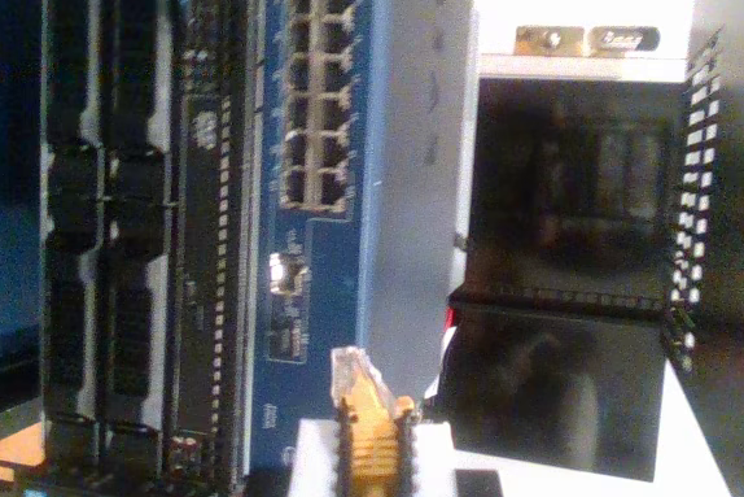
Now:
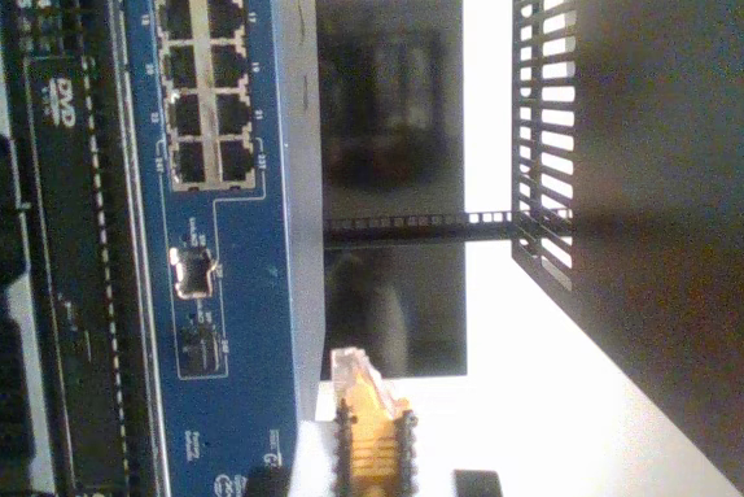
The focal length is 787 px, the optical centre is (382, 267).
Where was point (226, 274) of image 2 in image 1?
[313, 279]
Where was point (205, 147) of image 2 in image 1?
[308, 176]
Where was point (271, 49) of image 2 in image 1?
[368, 104]
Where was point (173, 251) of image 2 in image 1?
[275, 254]
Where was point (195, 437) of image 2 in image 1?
[273, 410]
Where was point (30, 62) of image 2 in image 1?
[187, 99]
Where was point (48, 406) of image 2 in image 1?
[165, 361]
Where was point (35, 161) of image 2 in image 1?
[183, 172]
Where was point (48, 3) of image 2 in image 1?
[206, 56]
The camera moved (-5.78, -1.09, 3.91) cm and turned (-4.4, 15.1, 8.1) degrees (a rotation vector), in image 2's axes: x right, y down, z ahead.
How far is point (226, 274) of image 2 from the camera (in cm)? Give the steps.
Match in image 1: (313, 279)
Lens distortion: small
Without the rotation = (313, 279) rotated by (4.4, -15.1, -8.1) degrees = (92, 243)
Shift in x = 92 - 226 = -134 px
Pixels from centre = 92 - 382 = -290 px
Depth = (focal length × move right - pixels from centre × move ahead) / shift = (787 × (-5.78) - (-290) × 3.91) / (-134) = (-4548.86 - (-1133.9)) / (-134) = -3414.96 / (-134) = 25.5 cm
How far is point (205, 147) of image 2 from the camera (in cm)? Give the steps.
Match in image 1: (308, 176)
Lens distortion: small
Without the rotation = (308, 176) rotated by (4.4, -15.1, -8.1) degrees = (69, 134)
Shift in x = 69 - 205 = -136 px
Pixels from centre = 69 - 382 = -313 px
Depth = (focal length × move right - pixels from centre × move ahead) / shift = (787 × (-5.78) - (-313) × 3.91) / (-136) = (-4548.86 - (-1223.83)) / (-136) = -3325.03 / (-136) = 24.4 cm
